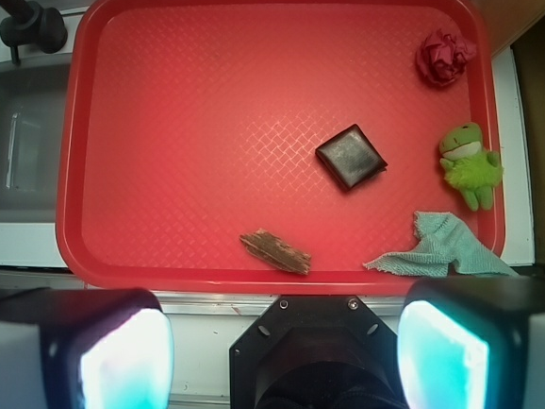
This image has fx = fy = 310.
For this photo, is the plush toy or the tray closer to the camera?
The plush toy sits closer.
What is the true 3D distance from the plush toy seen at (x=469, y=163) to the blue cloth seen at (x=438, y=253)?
Somewhere around 0.085 m.
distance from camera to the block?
Roughly 0.277 m.
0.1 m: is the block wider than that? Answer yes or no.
No
